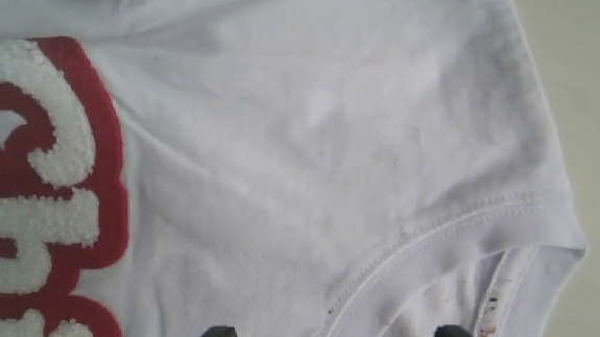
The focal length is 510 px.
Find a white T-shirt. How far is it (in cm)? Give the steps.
Position in the image: (344, 175)
Edges: (127, 247), (564, 170)
Span in pixels = √((564 - 127)² + (247 - 170)²) = 444 px
Physical span ≈ 16.6 cm
Depth = focal length × physical span / span in pixels = 510 × 16.6 / 444 = 19.1 cm
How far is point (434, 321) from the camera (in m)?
0.195
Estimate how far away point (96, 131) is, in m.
0.199
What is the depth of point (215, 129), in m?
0.198
